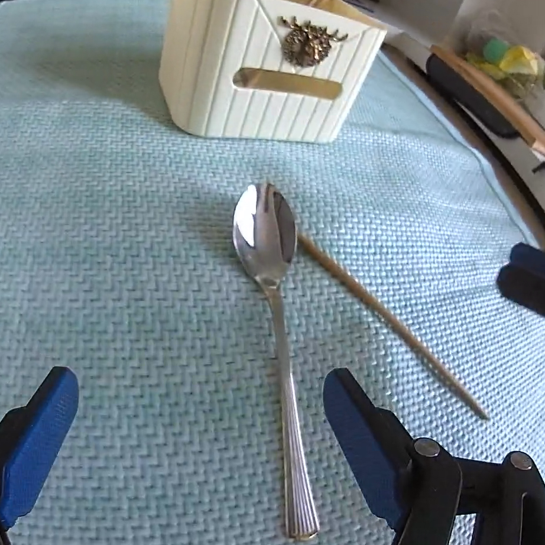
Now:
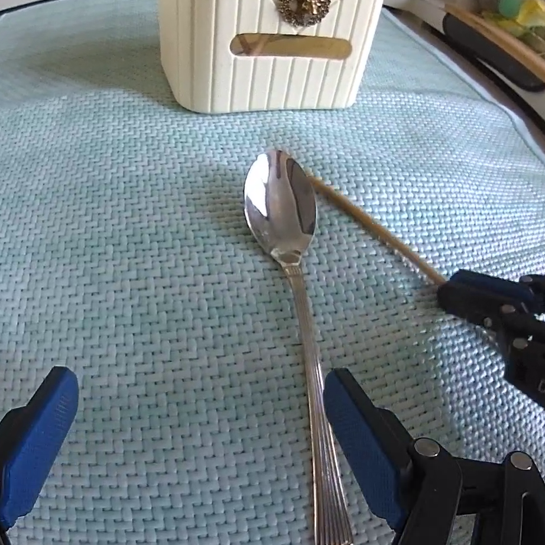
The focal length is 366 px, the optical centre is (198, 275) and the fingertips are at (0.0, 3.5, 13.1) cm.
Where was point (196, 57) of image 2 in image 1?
[199, 84]
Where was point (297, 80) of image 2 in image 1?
[287, 114]
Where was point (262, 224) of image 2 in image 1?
[247, 250]
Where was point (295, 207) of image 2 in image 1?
[278, 238]
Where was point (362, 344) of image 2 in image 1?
[328, 361]
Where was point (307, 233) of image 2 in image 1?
[287, 261]
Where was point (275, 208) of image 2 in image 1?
[261, 238]
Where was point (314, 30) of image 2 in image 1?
[311, 71]
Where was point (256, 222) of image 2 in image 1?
[242, 247]
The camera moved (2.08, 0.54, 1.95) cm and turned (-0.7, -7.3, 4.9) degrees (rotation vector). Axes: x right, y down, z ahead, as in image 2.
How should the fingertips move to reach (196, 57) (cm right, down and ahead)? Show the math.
In image 1: (199, 84)
Lens distortion: large, but it has little effect on this depth
With the camera's turn undone = (199, 84) rotated by (0.7, 7.3, -4.9) degrees = (229, 76)
Shift in x = 229 - 196 = 33 px
Pixels from centre = 229 - 198 = 31 px
Depth = (focal length * move right - pixels from centre * move ahead) / shift = (366 * 2.08 - 31 * 1.95) / 33 = (761.28 - 60.45) / 33 = 700.83 / 33 = 21.2 cm
Right of the camera ≈ -0.2 cm
Down from the camera ≈ -14.4 cm
Offset = (right, down, depth) - fingertips = (-0.2, -14.4, 21.2) - (0.0, 3.5, 13.1) = (-0.2, -17.9, 8.1) cm
Is that point where the fingertips would close? no
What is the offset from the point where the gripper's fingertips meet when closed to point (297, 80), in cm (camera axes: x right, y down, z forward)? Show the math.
In image 1: (287, 114)
Lens distortion: too large to triangulate
Depth ≈ 24.1 cm
Right of the camera ≈ 7.4 cm
Down from the camera ≈ -14.7 cm
Offset = (right, down, depth) - fingertips = (7.4, -14.7, 24.1) - (0.0, 3.5, 13.1) = (7.4, -18.2, 11.0) cm
Is that point where the fingertips would close? no
